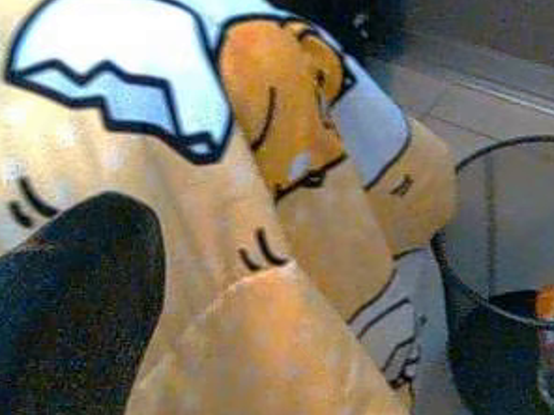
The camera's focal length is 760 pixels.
farther from camera: the spot at pixel (154, 199) than the spot at pixel (62, 376)? Answer yes or no.
yes
depth from camera for the spot at pixel (380, 113)
[mm]
570
In three-dimensional space, how far apart are the spot at pixel (450, 191) and the spot at pixel (380, 113) (mm)?
144
Does the spot at pixel (233, 339) fall at a range of less than 1000 mm from the camera? Answer yes or no.
yes
What's the depth to the spot at pixel (399, 227) (mm)?
643
Find the distance between the spot at pixel (233, 339) and the spot at pixel (347, 75). [mm]
200
